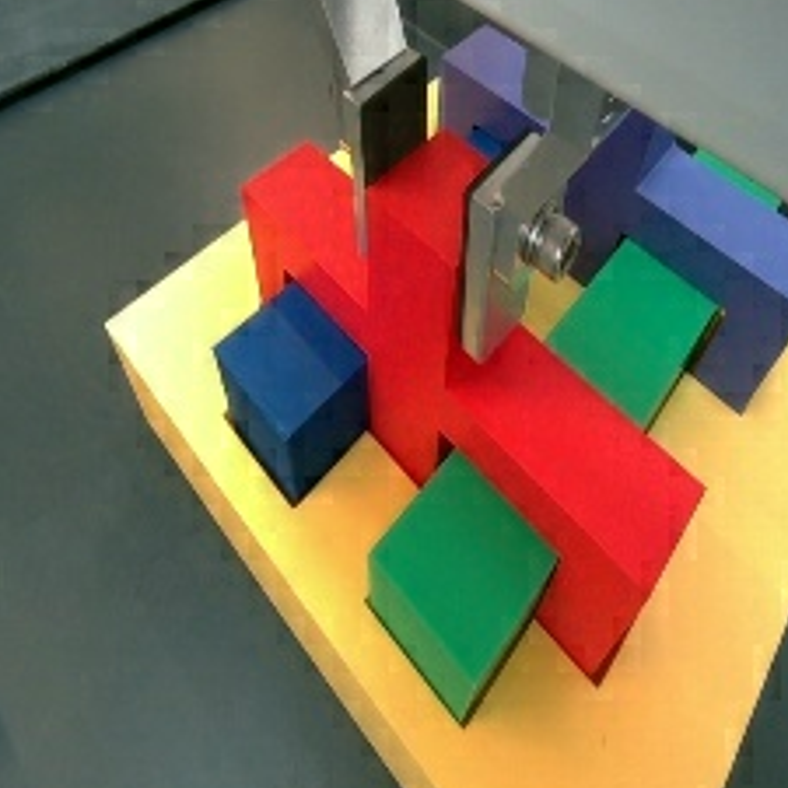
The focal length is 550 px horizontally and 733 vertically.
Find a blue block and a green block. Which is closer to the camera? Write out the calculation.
Blue block: at (292, 379), depth ≈ 16.7 cm
Green block: at (460, 576), depth ≈ 14.1 cm
Compare the depths: 14.1 < 16.7
Answer: green block
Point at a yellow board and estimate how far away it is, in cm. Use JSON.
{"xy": [649, 751], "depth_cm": 14.9}
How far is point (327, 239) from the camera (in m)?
0.172
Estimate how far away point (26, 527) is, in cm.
22.7
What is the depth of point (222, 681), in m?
0.204
